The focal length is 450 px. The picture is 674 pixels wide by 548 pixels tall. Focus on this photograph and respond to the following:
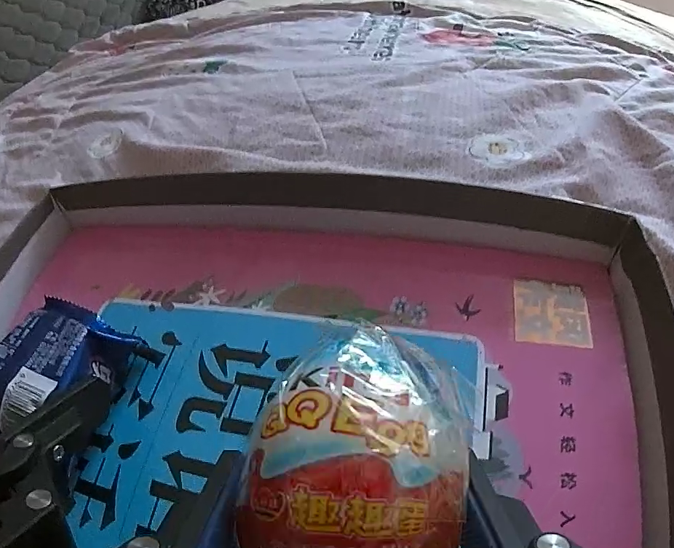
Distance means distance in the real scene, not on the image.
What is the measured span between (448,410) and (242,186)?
148 millimetres

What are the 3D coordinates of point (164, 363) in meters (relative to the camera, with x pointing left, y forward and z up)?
(0.068, 0.165, -0.034)

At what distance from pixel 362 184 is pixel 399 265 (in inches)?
1.52

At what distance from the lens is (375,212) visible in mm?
194

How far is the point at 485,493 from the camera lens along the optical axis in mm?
83

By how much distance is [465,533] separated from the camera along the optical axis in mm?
83

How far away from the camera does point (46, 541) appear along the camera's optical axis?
72 mm

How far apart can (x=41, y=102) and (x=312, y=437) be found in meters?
0.560

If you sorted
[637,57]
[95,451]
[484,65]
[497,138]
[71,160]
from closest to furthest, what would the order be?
[95,451], [497,138], [71,160], [484,65], [637,57]

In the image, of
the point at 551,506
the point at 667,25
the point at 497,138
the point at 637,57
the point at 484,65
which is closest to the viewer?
the point at 551,506

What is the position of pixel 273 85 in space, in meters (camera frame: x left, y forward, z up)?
(0.049, 0.325, 0.148)

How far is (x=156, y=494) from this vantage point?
0.127m

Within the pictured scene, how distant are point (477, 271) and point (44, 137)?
40.8 centimetres

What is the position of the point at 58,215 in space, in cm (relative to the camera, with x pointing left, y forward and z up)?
(16.3, 22.7, 4.0)

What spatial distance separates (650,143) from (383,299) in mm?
218

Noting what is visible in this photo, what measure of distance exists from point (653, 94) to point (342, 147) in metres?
0.316

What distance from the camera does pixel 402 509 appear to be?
0.074 metres

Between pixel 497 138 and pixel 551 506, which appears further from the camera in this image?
pixel 497 138

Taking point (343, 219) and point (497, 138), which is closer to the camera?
point (343, 219)

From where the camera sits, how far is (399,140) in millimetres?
248

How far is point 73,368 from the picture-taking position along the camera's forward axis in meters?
0.139

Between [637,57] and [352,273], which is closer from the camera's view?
[352,273]

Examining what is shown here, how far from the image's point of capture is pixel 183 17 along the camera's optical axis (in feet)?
2.515
